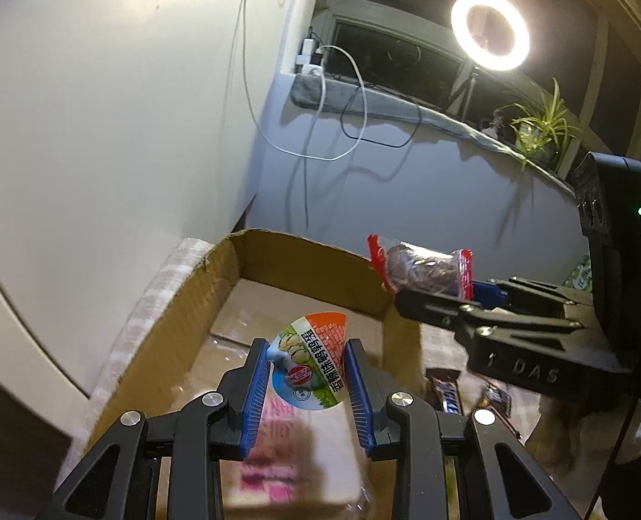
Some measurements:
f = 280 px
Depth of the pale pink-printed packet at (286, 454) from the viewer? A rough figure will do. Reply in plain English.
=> The distance between the lens and the pale pink-printed packet at (286, 454) is 13 cm.
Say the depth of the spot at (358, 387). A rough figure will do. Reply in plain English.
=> The depth of the spot at (358, 387) is 9 cm.
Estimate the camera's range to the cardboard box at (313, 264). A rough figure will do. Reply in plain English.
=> Along the camera's viewing axis, the cardboard box at (313, 264) is 26 cm out.
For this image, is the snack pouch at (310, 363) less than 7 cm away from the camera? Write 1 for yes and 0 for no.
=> 0
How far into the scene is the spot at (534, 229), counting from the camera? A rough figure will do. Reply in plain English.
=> The spot at (534, 229) sits 68 cm from the camera.
